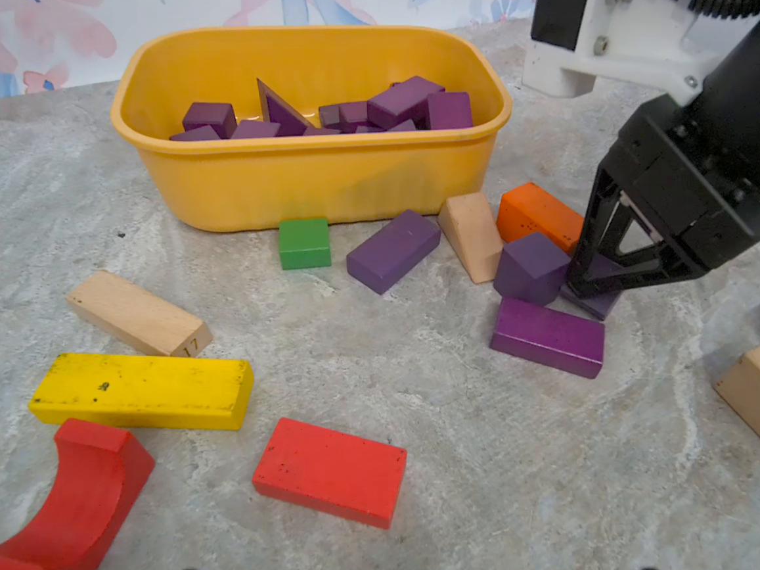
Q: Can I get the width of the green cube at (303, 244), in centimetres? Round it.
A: Approximately 3 centimetres.
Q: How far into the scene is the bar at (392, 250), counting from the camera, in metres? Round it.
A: Approximately 0.27 metres.
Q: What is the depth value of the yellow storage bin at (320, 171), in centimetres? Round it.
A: Approximately 26 centimetres.
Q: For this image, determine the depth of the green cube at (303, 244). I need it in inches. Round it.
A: Approximately 11 inches.
